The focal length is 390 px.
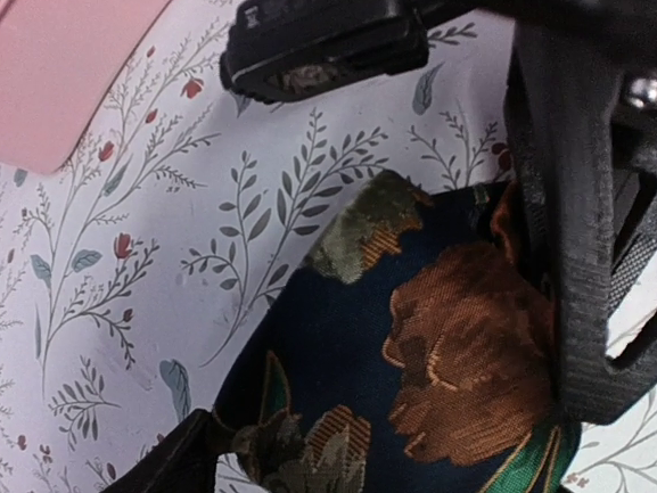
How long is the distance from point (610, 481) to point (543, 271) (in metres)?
0.081

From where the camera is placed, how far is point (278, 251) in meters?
0.135

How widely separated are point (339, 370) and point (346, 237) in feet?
0.103

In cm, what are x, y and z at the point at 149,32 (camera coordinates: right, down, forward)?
(-10.1, -11.8, 17.8)

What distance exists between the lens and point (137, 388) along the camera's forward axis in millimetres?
141

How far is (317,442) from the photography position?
0.256 ft

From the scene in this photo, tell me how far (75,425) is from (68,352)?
0.036 m

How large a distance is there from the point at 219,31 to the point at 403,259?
150mm

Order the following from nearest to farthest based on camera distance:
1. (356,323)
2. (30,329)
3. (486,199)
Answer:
1. (356,323)
2. (486,199)
3. (30,329)

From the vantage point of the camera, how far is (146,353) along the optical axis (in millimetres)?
142

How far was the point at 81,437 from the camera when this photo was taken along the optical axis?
14.6cm

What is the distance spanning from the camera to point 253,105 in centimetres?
14.9

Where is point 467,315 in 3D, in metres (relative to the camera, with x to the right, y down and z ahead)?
(0.028, 0.014, 0.075)

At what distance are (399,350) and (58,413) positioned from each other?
180 millimetres

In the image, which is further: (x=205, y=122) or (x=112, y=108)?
(x=112, y=108)

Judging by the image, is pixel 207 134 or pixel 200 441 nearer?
pixel 200 441

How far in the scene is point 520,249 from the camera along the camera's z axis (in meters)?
0.099

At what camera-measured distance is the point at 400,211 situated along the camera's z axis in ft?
0.304

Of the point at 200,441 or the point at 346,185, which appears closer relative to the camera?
the point at 200,441

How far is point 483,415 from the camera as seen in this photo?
66mm

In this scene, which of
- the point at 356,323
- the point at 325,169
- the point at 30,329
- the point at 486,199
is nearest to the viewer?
the point at 356,323

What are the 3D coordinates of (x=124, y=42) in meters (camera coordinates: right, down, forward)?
(-0.109, -0.107, 0.167)

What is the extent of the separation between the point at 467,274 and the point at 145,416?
0.447ft
